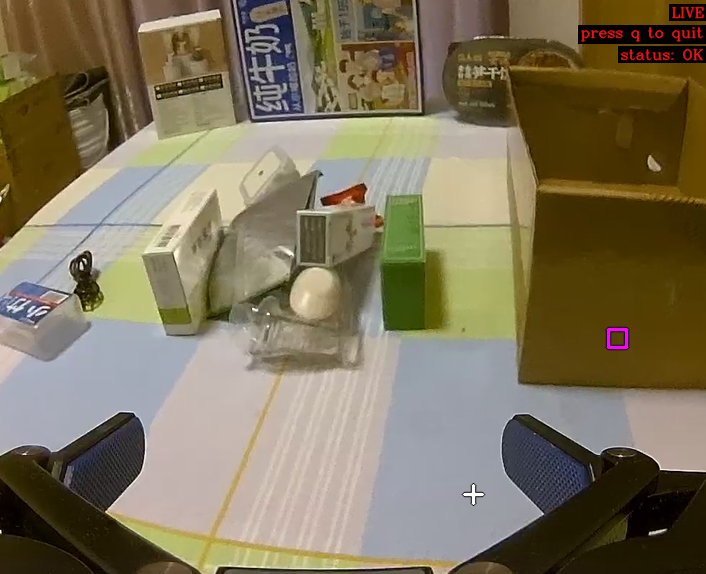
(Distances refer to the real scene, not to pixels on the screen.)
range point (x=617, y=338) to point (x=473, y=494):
4.8 inches
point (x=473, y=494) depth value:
10.4 inches
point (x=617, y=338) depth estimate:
11.6 inches
